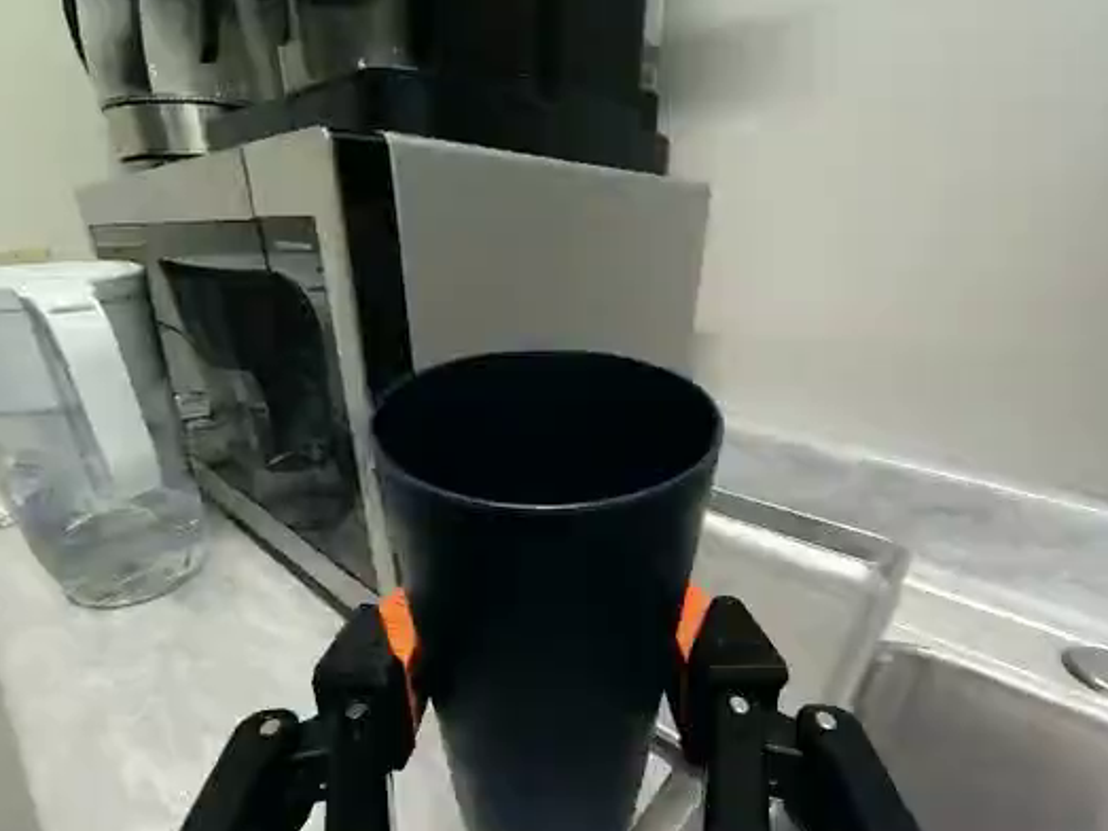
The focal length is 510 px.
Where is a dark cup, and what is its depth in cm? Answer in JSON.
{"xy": [545, 473], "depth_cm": 17.5}
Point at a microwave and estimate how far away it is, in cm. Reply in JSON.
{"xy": [323, 261], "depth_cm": 24.2}
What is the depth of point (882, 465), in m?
0.484
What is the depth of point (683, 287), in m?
0.472
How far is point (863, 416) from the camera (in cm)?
50.0
